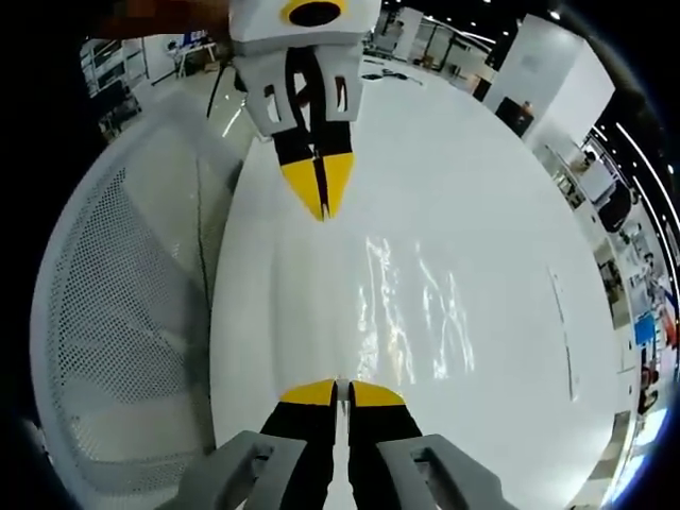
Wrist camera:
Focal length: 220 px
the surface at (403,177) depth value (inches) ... 12.8
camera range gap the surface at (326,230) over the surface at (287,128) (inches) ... 5.4
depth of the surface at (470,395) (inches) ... 7.8
